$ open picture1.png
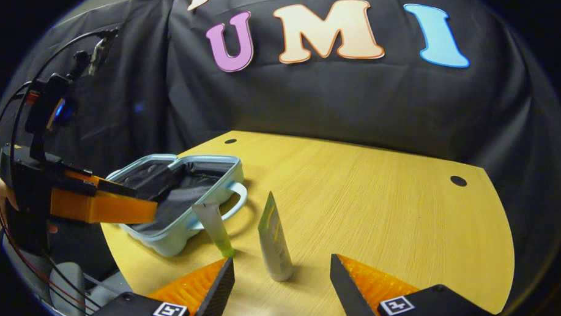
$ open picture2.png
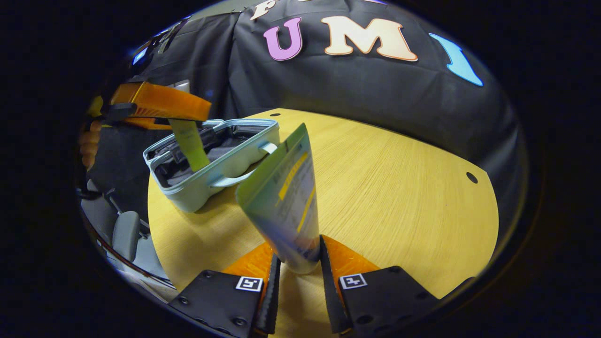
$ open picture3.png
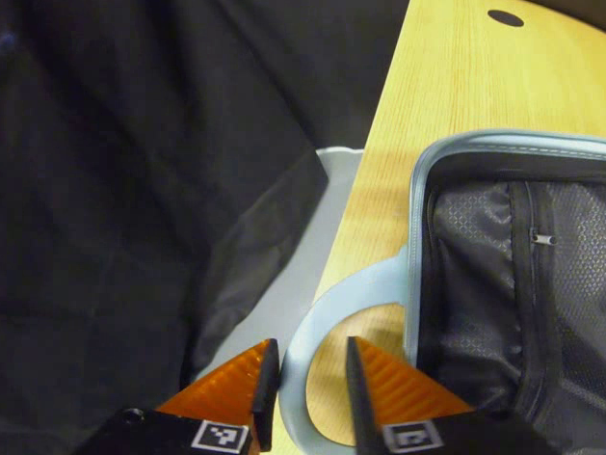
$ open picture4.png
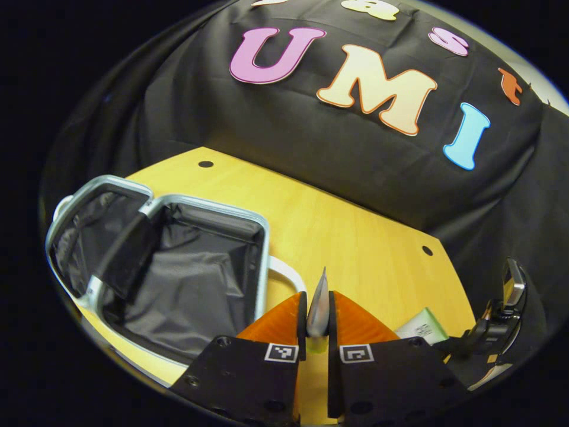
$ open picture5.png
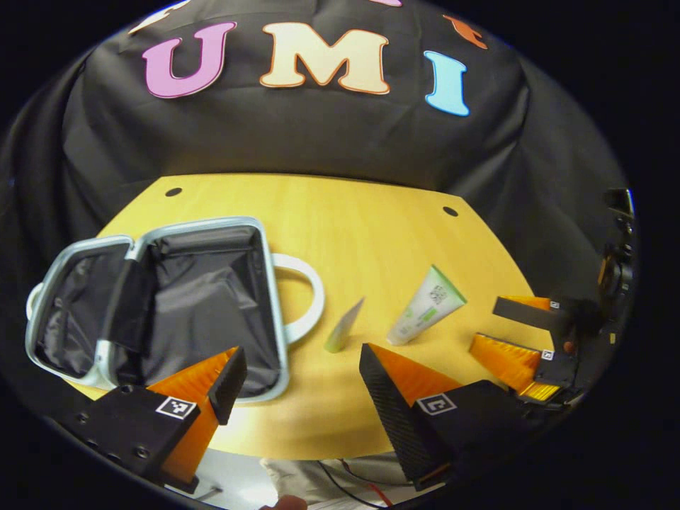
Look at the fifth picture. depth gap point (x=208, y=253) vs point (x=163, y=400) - 29.6 cm
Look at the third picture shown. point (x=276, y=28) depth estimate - 49.2 cm
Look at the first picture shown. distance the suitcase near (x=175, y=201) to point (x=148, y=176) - 19.9 cm
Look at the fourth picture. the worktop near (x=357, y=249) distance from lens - 44.3 cm
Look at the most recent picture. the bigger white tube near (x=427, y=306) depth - 23.9 cm
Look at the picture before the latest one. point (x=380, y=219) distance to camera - 61.2 cm
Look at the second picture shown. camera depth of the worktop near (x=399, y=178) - 26.6 cm
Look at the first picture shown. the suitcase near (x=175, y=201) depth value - 43.9 cm
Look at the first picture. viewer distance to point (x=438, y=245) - 21.7 cm
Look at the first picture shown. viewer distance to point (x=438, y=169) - 42.8 cm
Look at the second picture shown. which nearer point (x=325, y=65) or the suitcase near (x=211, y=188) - the suitcase near (x=211, y=188)
